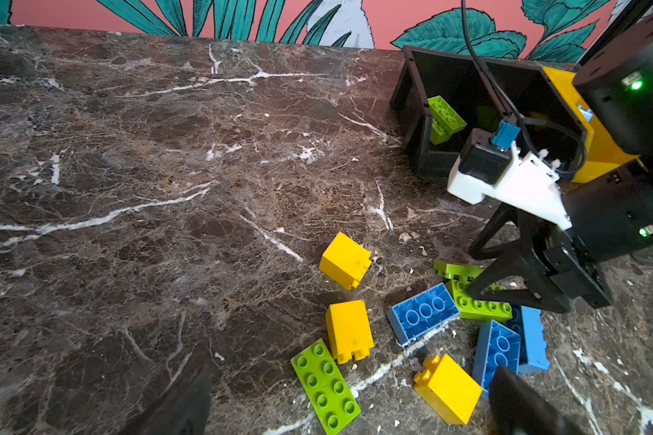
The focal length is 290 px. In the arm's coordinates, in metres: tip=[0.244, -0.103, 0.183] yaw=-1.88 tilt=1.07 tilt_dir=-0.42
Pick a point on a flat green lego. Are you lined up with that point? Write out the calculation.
Flat green lego: at (325, 388)
Going straight down, the gripper lands at: (300, 410)
Offset right in the picture ≈ 0.018 m
Offset up in the picture ≈ 0.013 m
Picture right, in the arm's axes = (cos(yaw), sin(yaw)) = (cos(-1.88), sin(-1.88)) = (-0.304, -0.953)
Picture up, in the arm's axes = (-sin(yaw), cos(yaw)) = (0.953, -0.304)
Move = offset right * picture right + offset up * picture up = 0.018 * (-0.304, -0.953) + 0.013 * (0.953, -0.304) = (0.007, -0.021) m
Target = tip + move = (0.244, -0.103) + (0.007, -0.021) = (0.251, -0.124) m
Length of the move = sqrt(0.007^2 + (-0.021)^2) = 0.022 m
Lined up (within 0.02 m)? 0.022 >= 0.02, so no
